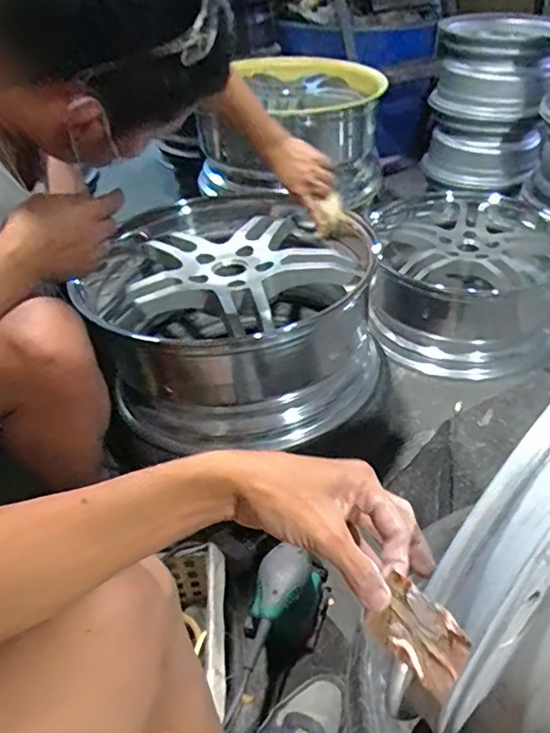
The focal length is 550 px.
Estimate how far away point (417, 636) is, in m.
0.34
